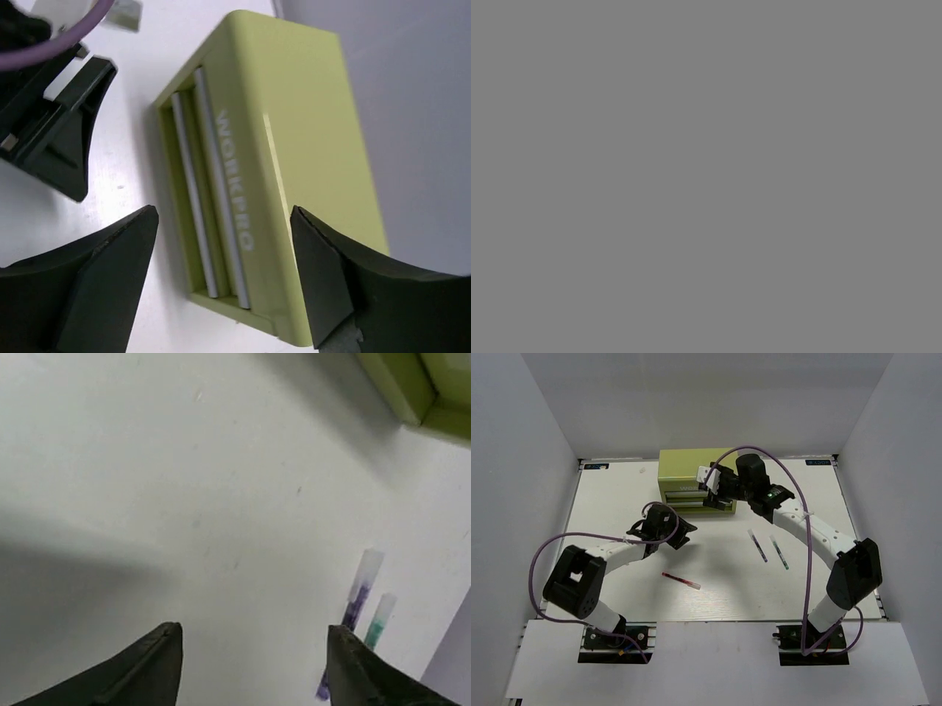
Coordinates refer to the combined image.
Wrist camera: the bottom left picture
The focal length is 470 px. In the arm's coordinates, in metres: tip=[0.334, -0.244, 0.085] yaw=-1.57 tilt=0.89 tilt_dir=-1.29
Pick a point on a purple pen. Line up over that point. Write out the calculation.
Purple pen: pixel (357, 604)
Where the gripper would land: (128, 558)
Gap right in the picture ≈ 0.176 m
Gap up in the picture ≈ -0.134 m
Picture right, in the arm's axes = (cos(yaw), sin(yaw)) = (cos(-1.57), sin(-1.57)) = (0.001, -1.000)
Picture up, in the arm's axes = (-sin(yaw), cos(yaw)) = (1.000, 0.001)
Move = gap right × picture right + gap up × picture up = 0.176 × (0.001, -1.000) + (-0.134) × (1.000, 0.001) = (-0.134, -0.176) m
New position = tip + move = (0.334, -0.244) + (-0.134, -0.176) = (0.200, -0.420) m
Distance to move = √((-0.134)² + (-0.176)²) = 0.221 m
Lined up before the move (within 0.02 m)? 0.221 ≥ 0.02, so no
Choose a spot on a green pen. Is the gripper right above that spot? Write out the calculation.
Green pen: pixel (377, 622)
Where the gripper would land: (128, 558)
Gap right in the picture ≈ 0.227 m
Gap up in the picture ≈ -0.191 m
Picture right, in the arm's axes = (cos(yaw), sin(yaw)) = (cos(-1.57), sin(-1.57)) = (0.001, -1.000)
Picture up, in the arm's axes = (-sin(yaw), cos(yaw)) = (1.000, 0.001)
Move = gap right × picture right + gap up × picture up = 0.227 × (0.001, -1.000) + (-0.191) × (1.000, 0.001) = (-0.191, -0.227) m
New position = tip + move = (0.334, -0.244) + (-0.191, -0.227) = (0.143, -0.471) m
Distance to move = √((-0.191)² + (-0.227)²) = 0.297 m
Lined up (within 0.02 m)? 0.297 ≥ 0.02, so no
